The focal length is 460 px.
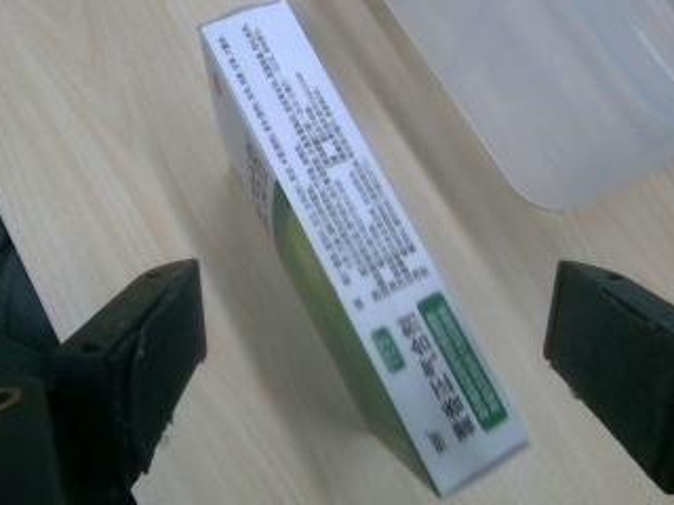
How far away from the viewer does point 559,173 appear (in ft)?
0.654

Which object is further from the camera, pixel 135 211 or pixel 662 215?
pixel 662 215

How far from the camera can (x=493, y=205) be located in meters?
0.231

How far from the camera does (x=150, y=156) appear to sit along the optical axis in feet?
0.699

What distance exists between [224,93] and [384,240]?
6.4cm

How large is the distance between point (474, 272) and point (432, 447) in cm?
13.0

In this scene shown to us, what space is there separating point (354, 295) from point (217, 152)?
0.450ft

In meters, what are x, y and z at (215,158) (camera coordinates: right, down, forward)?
(-0.058, -0.045, 0.217)

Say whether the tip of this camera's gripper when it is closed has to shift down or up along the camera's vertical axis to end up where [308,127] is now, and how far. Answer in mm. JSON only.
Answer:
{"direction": "up", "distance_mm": 39}

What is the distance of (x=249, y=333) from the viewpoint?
20.2 cm

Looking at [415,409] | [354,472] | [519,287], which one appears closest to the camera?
[415,409]

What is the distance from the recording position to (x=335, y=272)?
0.110 m

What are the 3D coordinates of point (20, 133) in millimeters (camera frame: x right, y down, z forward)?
(-145, -55, 207)

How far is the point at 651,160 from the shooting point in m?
0.167

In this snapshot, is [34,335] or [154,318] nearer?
[154,318]

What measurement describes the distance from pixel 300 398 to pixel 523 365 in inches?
4.17

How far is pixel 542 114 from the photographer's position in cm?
18.9

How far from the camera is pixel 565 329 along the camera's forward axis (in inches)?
3.72

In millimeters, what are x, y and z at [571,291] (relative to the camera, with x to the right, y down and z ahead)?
(47, 8, 92)

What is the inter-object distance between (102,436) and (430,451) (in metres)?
0.072

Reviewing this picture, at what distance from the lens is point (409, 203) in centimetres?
22.6

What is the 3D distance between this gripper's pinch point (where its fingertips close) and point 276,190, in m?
0.035

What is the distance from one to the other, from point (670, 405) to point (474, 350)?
0.147 feet

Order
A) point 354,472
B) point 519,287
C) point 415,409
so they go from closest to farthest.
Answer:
point 415,409 → point 354,472 → point 519,287

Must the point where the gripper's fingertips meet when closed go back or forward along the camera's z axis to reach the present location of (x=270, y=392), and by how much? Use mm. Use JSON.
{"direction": "forward", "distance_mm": 86}

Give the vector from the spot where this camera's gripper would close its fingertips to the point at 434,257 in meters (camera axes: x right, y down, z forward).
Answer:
(0.039, -0.004, 0.109)

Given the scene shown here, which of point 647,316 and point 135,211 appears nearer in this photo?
point 647,316
